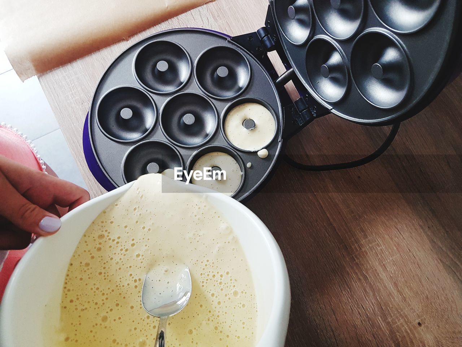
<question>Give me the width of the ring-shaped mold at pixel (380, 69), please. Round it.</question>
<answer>3in</answer>
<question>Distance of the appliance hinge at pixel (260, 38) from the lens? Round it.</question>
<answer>19in</answer>
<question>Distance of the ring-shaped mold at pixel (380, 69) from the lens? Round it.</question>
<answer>16in</answer>
